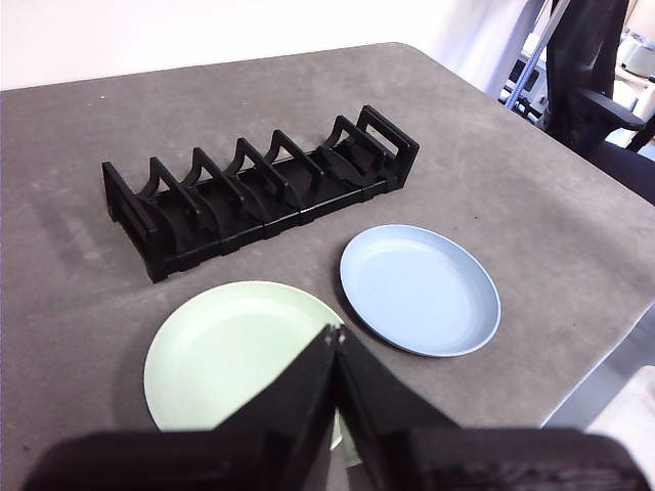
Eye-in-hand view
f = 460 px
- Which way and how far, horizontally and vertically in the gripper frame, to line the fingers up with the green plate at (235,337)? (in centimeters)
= left 10.2 and down 18.3
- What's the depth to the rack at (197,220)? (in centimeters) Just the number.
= 49.6
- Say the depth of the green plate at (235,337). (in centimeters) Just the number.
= 47.7
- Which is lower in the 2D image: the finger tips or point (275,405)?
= point (275,405)
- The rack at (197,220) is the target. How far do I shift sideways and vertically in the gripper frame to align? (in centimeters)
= left 14.8 and down 7.6
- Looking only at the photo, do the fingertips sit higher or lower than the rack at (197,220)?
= lower
